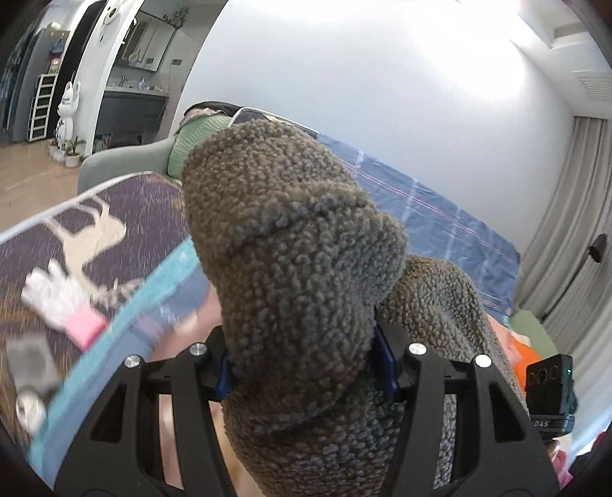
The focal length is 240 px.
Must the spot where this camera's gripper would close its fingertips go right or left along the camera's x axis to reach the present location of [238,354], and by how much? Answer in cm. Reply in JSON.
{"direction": "left", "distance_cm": 2.3}

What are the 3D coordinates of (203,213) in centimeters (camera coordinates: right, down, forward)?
(-3.8, -1.1, 8.4)

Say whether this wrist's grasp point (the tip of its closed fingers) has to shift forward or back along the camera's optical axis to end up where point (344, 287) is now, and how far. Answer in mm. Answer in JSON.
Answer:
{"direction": "back", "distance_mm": 52}

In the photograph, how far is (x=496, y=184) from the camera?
110.5 centimetres

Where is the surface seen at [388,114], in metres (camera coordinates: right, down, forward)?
(0.439, -0.683, 1.074)

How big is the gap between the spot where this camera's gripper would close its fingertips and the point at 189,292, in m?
0.354

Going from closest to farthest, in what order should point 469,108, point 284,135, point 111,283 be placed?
point 284,135
point 111,283
point 469,108

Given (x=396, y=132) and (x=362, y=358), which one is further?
(x=396, y=132)

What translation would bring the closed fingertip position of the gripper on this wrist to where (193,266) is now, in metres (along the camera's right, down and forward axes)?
(-0.232, 0.013, 0.323)

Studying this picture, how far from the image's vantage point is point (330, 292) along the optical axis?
7.6 cm

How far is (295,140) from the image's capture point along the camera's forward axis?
0.310 ft

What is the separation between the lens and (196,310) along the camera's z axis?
38.3 cm

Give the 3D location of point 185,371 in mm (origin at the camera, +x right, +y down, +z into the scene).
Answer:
(-40, 43, 63)

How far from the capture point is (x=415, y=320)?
10.5 centimetres

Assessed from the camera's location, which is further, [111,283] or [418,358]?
[111,283]

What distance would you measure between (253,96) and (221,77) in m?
0.271

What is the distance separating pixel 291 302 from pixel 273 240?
2.0 centimetres

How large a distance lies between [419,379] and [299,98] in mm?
1323

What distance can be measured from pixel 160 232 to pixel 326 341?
50.7cm

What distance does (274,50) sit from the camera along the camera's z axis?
1.009 metres

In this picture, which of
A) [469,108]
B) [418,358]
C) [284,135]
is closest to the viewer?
[418,358]

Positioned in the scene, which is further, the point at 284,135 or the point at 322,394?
the point at 284,135

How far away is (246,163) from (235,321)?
5.8 centimetres

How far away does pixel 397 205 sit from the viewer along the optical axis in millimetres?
1052

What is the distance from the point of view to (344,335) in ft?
0.250

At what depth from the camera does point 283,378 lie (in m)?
0.073

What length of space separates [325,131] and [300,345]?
4.052 ft
